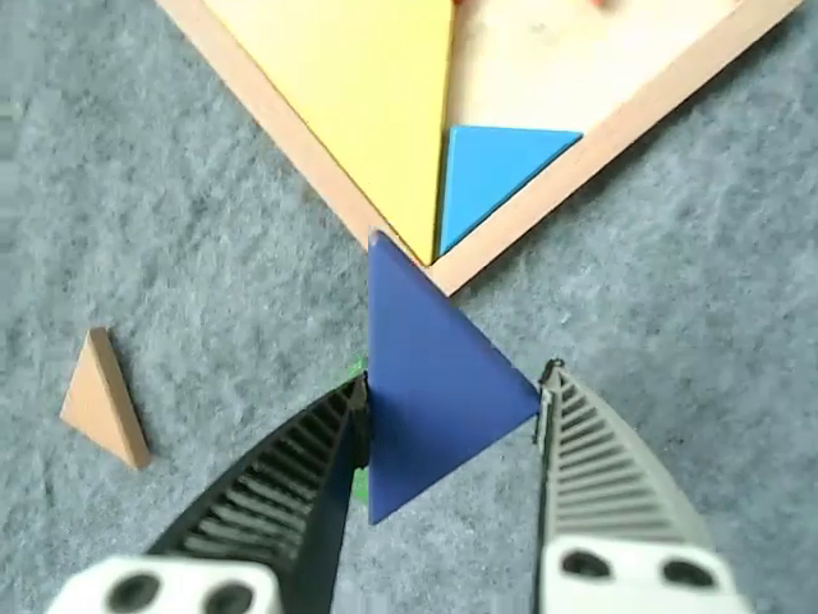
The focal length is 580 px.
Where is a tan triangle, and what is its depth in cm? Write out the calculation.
Pixel: (104, 398)
Endpoints: (60, 417), (129, 393)
Size in the image = √((129 - 60)² + (417 - 393)²) = 73 px
Physical size ≈ 2.5 cm
Depth = focal length · physical size / size in the image = 580 · 2.5 / 73 = 19.9 cm
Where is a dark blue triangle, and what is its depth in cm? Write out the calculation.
Pixel: (428, 347)
Endpoints: (368, 378), (524, 376)
Size in the image = √((524 - 368)² + (378 - 376)²) = 156 px
Physical size ≈ 3.2 cm
Depth = focal length · physical size / size in the image = 580 · 3.2 / 156 = 11.9 cm
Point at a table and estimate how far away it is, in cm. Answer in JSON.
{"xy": [155, 192], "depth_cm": 18.0}
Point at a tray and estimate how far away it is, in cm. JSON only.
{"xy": [614, 122], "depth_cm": 14.8}
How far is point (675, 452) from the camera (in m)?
0.17
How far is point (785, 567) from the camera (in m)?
0.17
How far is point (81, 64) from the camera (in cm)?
17.3
